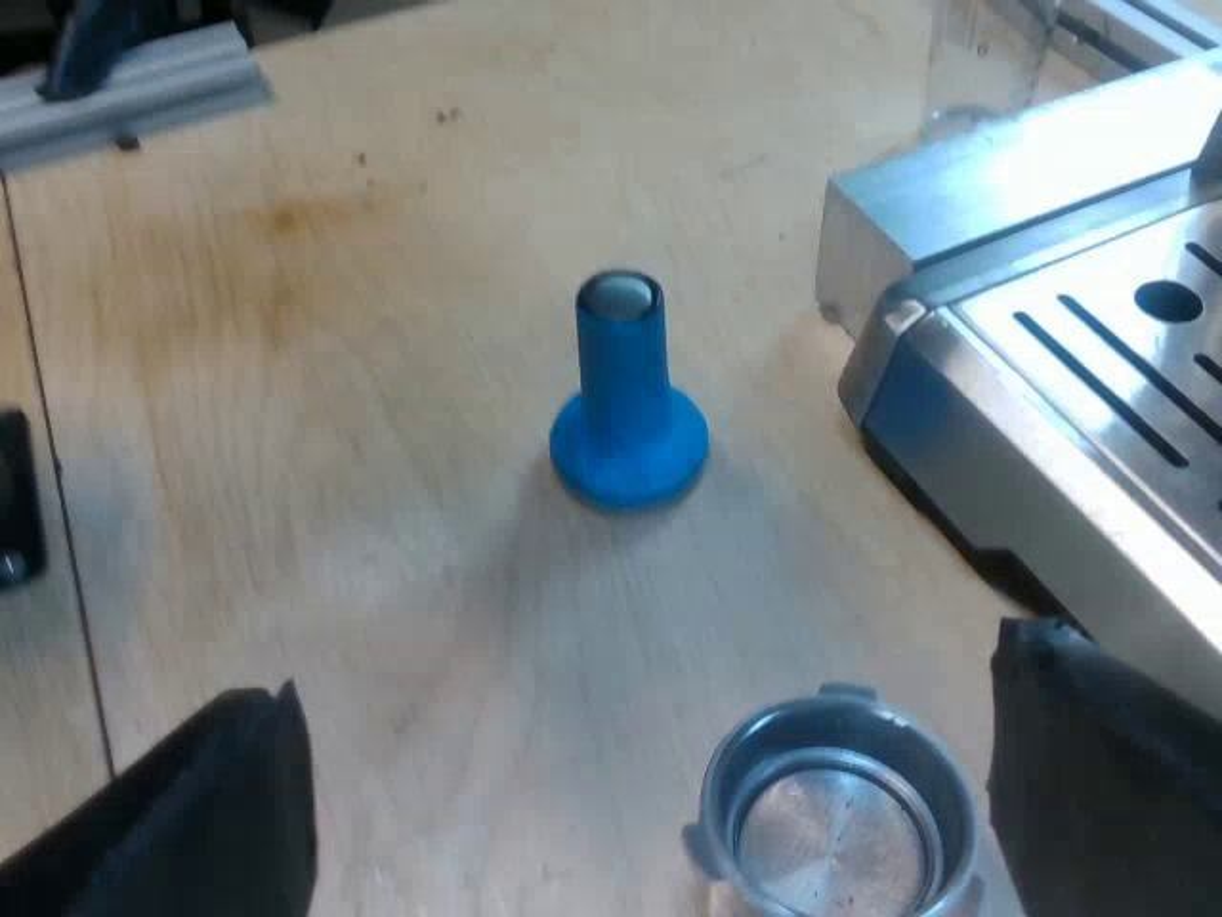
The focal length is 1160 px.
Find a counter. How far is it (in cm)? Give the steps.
Location: (344, 478)
Edges: (39, 458), (865, 458)
Size in pixels = 865 - 39 = 826 px
Actual size: about 27.1 cm
Distance from the camera = focal length * actual size / size in pixels = 1160 * 27.1 / 826 = 38.1 cm
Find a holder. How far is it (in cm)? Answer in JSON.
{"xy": [837, 801], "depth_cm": 28.0}
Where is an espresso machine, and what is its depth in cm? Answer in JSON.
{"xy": [1070, 421], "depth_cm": 30.5}
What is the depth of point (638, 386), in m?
0.339
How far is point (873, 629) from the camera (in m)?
0.331
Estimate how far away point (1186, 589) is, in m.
0.272
